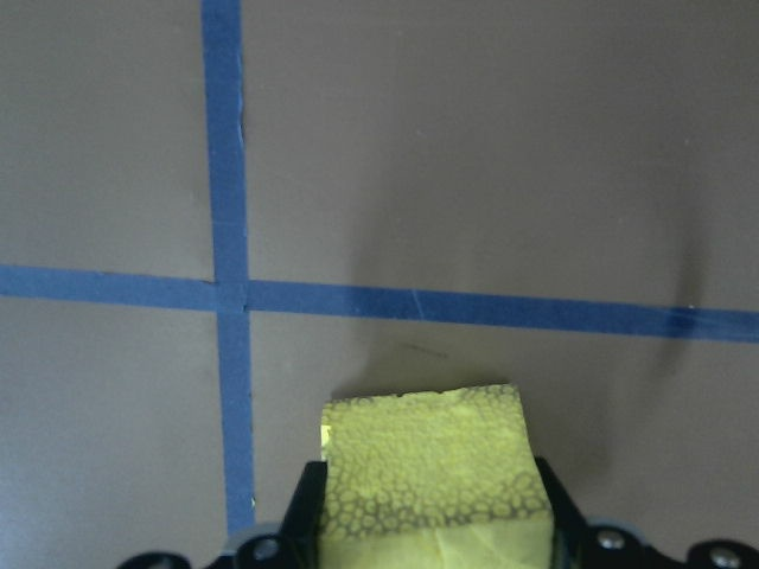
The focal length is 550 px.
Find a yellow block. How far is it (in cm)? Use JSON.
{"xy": [435, 486], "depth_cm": 14.0}
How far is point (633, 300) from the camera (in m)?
0.160
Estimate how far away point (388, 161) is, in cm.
14.9
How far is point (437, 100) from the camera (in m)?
0.143
